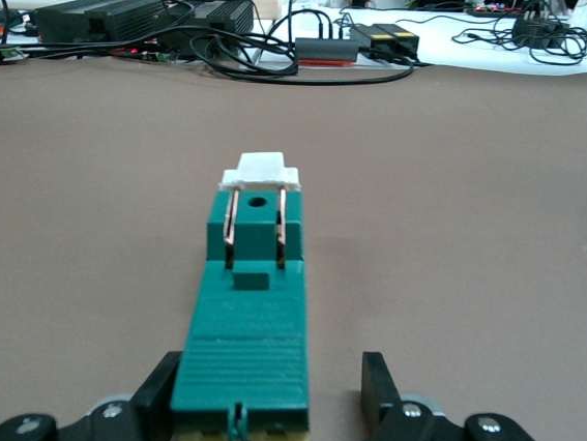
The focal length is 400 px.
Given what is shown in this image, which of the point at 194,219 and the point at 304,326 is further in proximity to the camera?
the point at 194,219

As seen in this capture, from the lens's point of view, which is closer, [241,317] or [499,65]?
[241,317]

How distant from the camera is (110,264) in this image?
0.22 m

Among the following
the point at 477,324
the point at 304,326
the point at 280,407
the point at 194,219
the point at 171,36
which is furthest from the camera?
the point at 171,36

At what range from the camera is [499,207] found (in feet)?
0.89

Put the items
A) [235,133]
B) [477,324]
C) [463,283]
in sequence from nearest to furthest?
[477,324], [463,283], [235,133]

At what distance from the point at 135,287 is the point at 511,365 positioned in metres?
0.18

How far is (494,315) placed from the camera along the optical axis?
19.0 cm

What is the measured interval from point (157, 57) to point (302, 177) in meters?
0.39

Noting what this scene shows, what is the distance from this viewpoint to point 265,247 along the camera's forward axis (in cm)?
17.3

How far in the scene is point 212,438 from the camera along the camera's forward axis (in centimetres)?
12.9

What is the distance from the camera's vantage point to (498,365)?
0.17m

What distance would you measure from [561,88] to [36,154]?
58.7 cm

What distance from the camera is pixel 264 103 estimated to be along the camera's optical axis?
443mm

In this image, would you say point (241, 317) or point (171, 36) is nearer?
point (241, 317)

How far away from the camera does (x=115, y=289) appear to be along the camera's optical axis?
205mm

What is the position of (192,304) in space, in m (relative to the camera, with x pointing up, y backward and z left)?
(-0.041, -0.197, 0.050)

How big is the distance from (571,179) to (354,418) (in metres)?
0.27

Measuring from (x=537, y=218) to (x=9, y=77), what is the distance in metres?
0.60

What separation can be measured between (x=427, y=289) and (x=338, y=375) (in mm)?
72

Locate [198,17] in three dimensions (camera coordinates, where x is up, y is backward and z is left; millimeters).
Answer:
(293, -592, 137)

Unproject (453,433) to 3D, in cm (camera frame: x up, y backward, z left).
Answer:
(-5.8, -10.6, -4.4)

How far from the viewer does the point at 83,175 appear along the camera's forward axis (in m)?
0.31
